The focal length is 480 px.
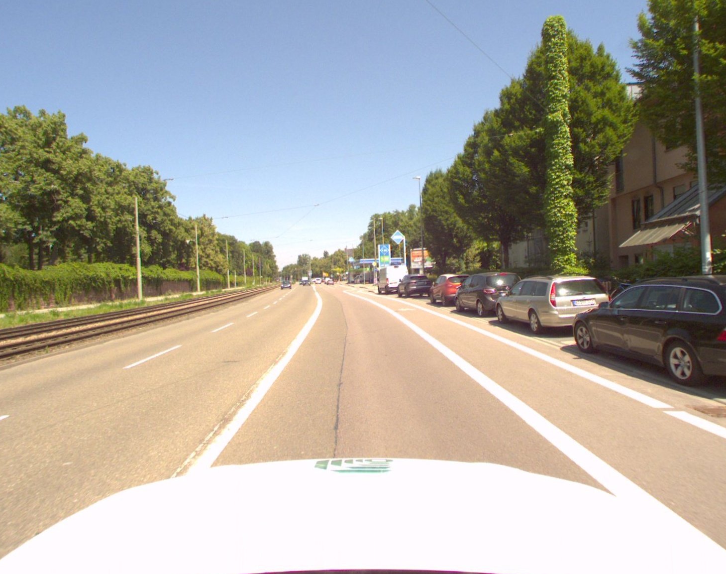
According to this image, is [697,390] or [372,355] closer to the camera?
[697,390]

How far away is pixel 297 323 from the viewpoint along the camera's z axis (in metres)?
16.4

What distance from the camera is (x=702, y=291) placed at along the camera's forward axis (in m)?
6.82

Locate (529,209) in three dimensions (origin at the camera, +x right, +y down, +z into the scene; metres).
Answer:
(7.25, -3.34, 21.27)

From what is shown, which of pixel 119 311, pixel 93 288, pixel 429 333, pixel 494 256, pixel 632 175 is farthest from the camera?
pixel 494 256

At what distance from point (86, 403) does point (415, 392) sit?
167 inches

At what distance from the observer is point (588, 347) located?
9.74m

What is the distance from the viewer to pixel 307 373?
770 centimetres

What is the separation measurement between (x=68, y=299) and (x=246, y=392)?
35.5m

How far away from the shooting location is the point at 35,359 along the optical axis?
10646 mm

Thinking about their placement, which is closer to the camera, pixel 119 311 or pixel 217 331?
pixel 217 331

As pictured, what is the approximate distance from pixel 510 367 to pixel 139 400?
5869 millimetres

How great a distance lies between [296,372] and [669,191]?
2050 cm

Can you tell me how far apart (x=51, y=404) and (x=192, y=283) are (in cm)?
6843

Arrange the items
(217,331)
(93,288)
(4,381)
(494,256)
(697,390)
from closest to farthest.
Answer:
(697,390) → (4,381) → (217,331) → (93,288) → (494,256)

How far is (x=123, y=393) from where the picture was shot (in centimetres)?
669

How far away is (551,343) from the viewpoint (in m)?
11.4

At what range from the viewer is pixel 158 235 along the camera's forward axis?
61447mm

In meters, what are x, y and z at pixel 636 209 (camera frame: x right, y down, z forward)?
(13.58, -3.81, 24.41)

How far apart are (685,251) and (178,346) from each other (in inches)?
523

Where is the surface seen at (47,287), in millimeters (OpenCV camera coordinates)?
(-21839, 3, 32577)

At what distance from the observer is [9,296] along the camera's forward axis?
2928cm

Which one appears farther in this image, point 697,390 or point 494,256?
point 494,256
